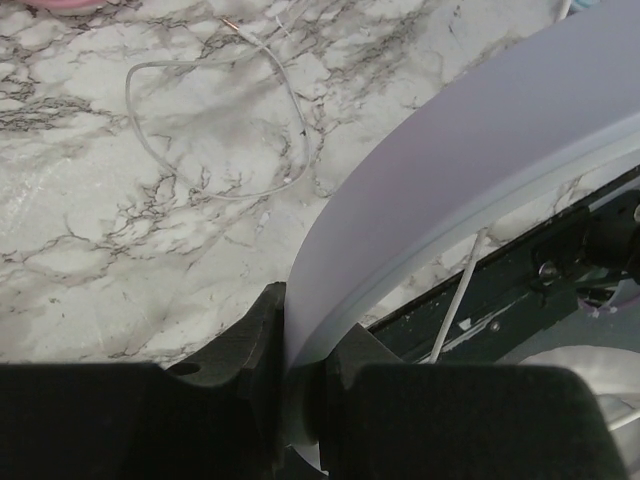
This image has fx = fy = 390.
[request] distance pixel [380, 285] and pixel [489, 70]
Give it in centimetres. Reply in plain English.
[reply] It comes to 4.3 cm.
[request] Along the viewing direction, how far away is pixel [216, 25] (centimetres)? Reply in plain English.
[reply] Depth: 32.7 cm.
[request] which one is more distant pixel [61, 101] or pixel [380, 285]
Reply in plain English.
[reply] Pixel [61, 101] is deeper.
[request] Tell which is farther away: pixel [207, 411] or pixel [362, 195]. Reply in plain English.
[reply] Probably pixel [362, 195].
[request] Distance of pixel [428, 215] from the lens (centimetres)? Reply in plain English.
[reply] Estimated at 6.0 cm.
[request] Give me the range from the camera to pixel [489, 70]. Give it in centimetres. Reply in plain English.
[reply] Pixel [489, 70] sits about 6.9 cm away.
